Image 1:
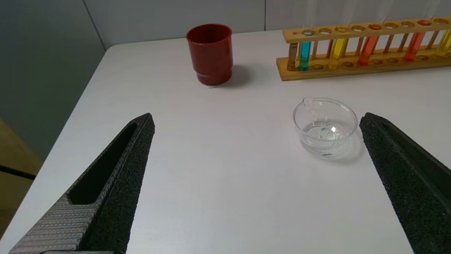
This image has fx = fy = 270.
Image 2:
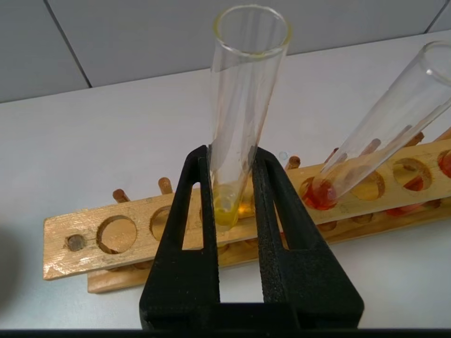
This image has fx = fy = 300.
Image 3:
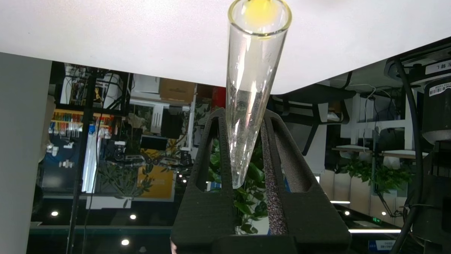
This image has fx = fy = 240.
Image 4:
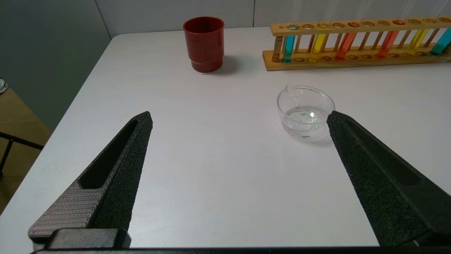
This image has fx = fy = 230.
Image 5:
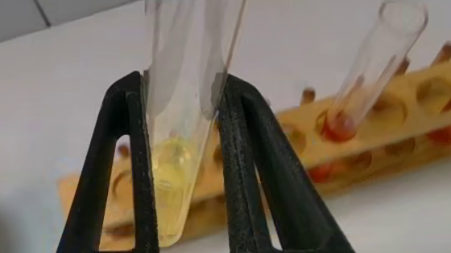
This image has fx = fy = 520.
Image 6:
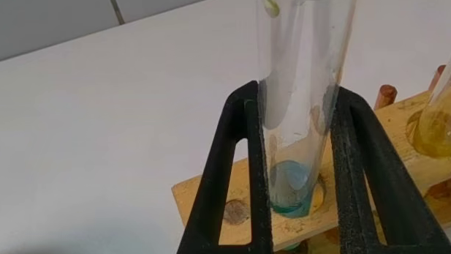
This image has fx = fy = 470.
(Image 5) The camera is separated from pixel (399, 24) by 21.4 cm.
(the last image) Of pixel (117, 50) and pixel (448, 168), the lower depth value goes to pixel (448, 168).
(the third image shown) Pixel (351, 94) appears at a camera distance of 194.9 cm.
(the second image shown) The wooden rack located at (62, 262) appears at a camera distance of 16.1 cm.
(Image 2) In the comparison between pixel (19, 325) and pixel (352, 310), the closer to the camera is pixel (352, 310).
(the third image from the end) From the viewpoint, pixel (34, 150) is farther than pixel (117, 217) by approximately 129.9 cm.
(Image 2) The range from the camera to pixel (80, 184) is 28.0 cm.
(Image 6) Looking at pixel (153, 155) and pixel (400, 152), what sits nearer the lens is pixel (400, 152).
